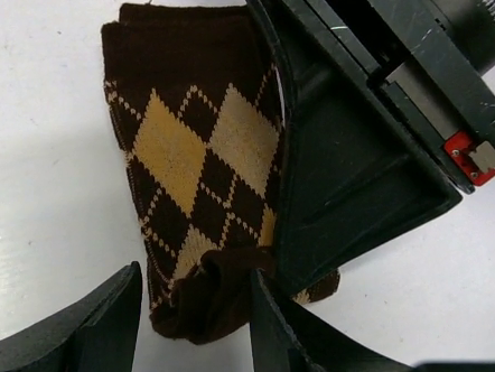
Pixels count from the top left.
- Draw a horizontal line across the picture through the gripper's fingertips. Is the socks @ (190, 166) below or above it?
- The socks @ (190, 166) appears above the gripper's fingertips in the picture.
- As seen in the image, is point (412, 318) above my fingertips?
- No.
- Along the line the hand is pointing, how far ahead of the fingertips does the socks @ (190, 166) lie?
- Close to 6.9 cm.
